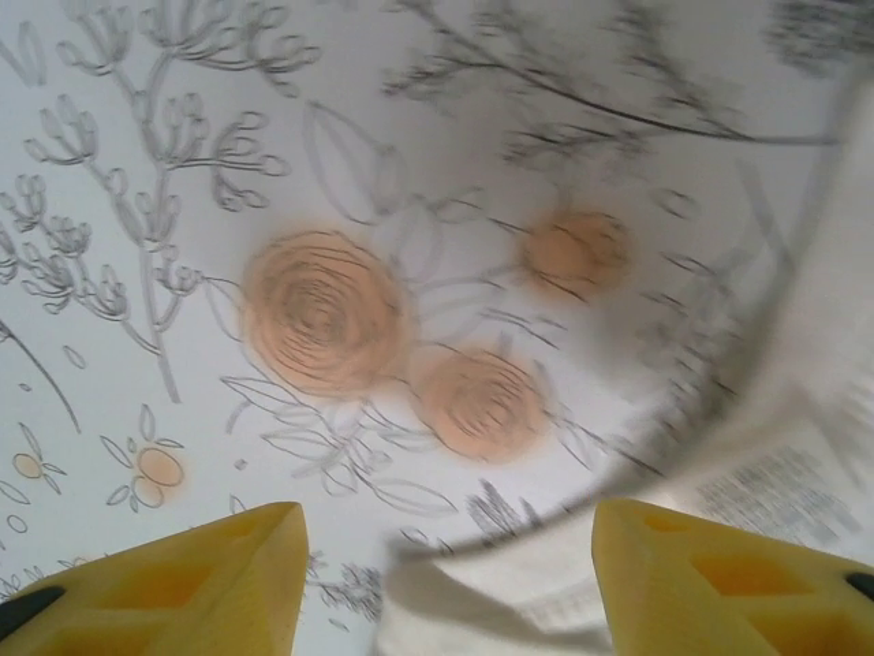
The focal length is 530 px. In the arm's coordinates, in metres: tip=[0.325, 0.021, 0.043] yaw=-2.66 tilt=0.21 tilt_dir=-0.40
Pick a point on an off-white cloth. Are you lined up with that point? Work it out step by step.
Off-white cloth: at (520, 597)
Spot straight below the gripper: (468, 439)
Error right in the picture: about 0.013 m
Error up in the picture: about -0.044 m
Picture right, in the arm's axes = (cos(yaw), sin(yaw)) = (cos(-2.66), sin(-2.66)) = (-0.886, -0.463)
Picture up, in the arm's axes = (-sin(yaw), cos(yaw)) = (0.463, -0.886)
Move = error right * picture right + error up * picture up = 0.013 * (-0.886, -0.463) + (-0.044) * (0.463, -0.886) = (-0.032, 0.033) m
Target = tip + move = (0.325, 0.021) + (-0.032, 0.033) = (0.293, 0.054) m
Length of the move = sqrt((-0.032)^2 + 0.033^2) = 0.046 m
Lined up (within 0.02 m)? 0.046 >= 0.02, so no
